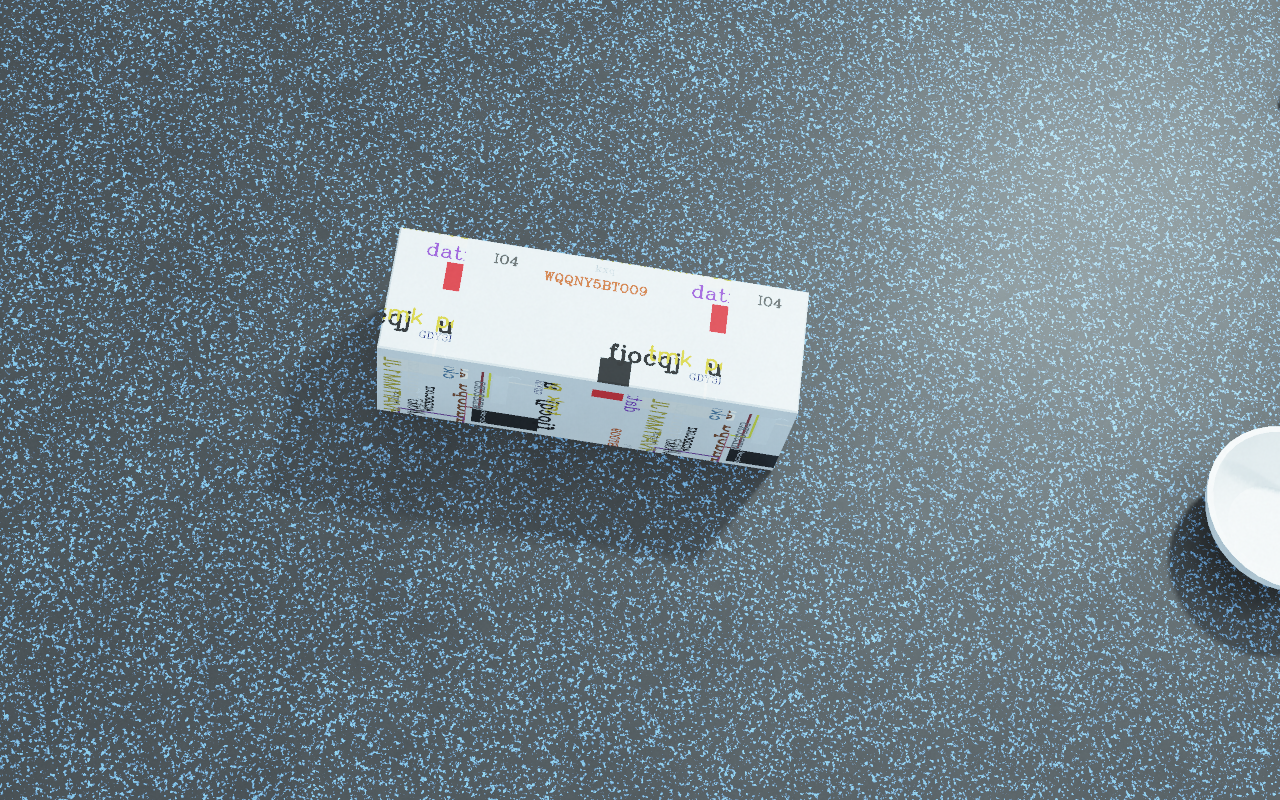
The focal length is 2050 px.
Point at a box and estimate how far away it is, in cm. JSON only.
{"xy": [590, 349], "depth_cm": 96.7}
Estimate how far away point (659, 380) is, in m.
0.96
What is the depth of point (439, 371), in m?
0.97
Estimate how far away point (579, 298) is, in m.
0.98
